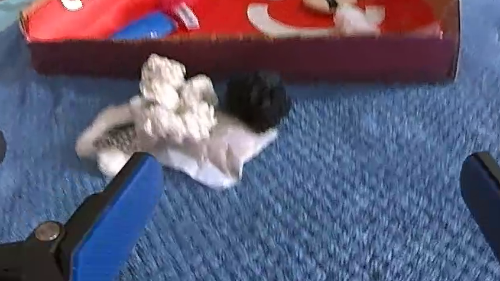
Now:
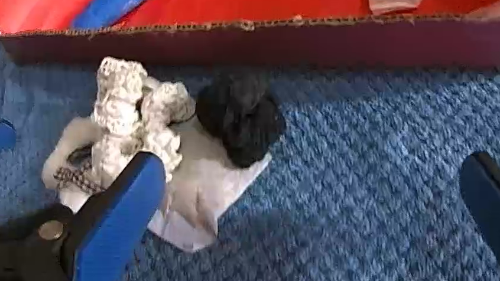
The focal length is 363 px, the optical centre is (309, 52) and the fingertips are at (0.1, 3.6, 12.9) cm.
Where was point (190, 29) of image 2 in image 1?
[225, 39]
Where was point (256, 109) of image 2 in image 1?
[274, 90]
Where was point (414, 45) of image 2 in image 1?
[377, 57]
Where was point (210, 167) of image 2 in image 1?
[235, 131]
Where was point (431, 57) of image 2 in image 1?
[387, 68]
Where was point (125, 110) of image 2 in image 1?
[169, 89]
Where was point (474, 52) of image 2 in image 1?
[418, 63]
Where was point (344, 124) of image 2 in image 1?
[330, 111]
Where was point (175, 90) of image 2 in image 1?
[206, 82]
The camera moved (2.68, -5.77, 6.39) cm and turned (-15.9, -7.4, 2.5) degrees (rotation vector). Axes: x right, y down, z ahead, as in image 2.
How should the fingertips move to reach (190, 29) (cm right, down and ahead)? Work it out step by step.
Match in image 1: (225, 39)
Lens distortion: small
With the camera's turn undone = (225, 39) rotated by (15.9, 7.4, -2.5) degrees = (268, -61)
Shift in y = -61 - 29 = -90 px
Pixels from centre = -61 - 52 = -113 px
Depth = (focal length * move down - pixels from centre * move ahead) / shift = (363 * (-5.77) - (-113) * 6.39) / (-90) = (-2094.51 - (-722.07)) / (-90) = -1372.44 / (-90) = 15.2 cm
Right of the camera ≈ -5.2 cm
Down from the camera ≈ -1.0 cm
Offset = (right, down, depth) - fingertips = (-5.2, -1.0, 15.2) - (0.1, 3.6, 12.9) = (-5.3, -4.6, 2.3) cm
Would closing now pinch that exact spot? no
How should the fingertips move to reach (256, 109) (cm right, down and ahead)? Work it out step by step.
Match in image 1: (274, 90)
Lens distortion: small
With the camera's turn undone = (274, 90) rotated by (15.9, 7.4, -2.5) degrees = (321, -11)
Shift in y = -11 - 109 = -120 px
Pixels from centre = -11 - 52 = -63 px
Depth = (focal length * move down - pixels from centre * move ahead) / shift = (363 * (-5.77) - (-63) * 6.39) / (-120) = (-2094.51 - (-402.57)) / (-120) = -1691.94 / (-120) = 14.1 cm
Right of the camera = (x - centre x) * depth / focal length = (256 - 309) * 14.1 / 363 = -2.1 cm
Down from the camera = (y - centre y) * depth / focal length = (109 - 52) * 14.1 / 363 = 2.2 cm
Offset = (right, down, depth) - fingertips = (-2.1, 2.2, 14.1) - (0.1, 3.6, 12.9) = (-2.2, -1.4, 1.2) cm
Would closing now pinch that exact spot? maybe
